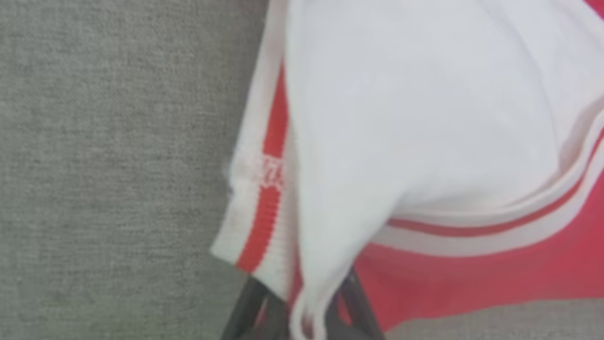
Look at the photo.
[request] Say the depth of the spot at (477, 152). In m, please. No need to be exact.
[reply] Looking through the camera, the spot at (477, 152) is about 0.10 m away.
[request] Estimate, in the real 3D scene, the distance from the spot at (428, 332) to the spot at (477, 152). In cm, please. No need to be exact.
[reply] The vector from the spot at (428, 332) to the spot at (477, 152) has a length of 9 cm.
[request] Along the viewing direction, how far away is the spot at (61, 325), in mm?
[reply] The spot at (61, 325) appears at a camera distance of 137 mm.
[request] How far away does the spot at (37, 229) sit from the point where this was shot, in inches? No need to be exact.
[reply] The distance between the lens and the spot at (37, 229) is 6 in.
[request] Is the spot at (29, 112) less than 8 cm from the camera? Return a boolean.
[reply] False
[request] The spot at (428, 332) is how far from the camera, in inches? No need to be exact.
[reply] The range from the camera to the spot at (428, 332) is 6 in.
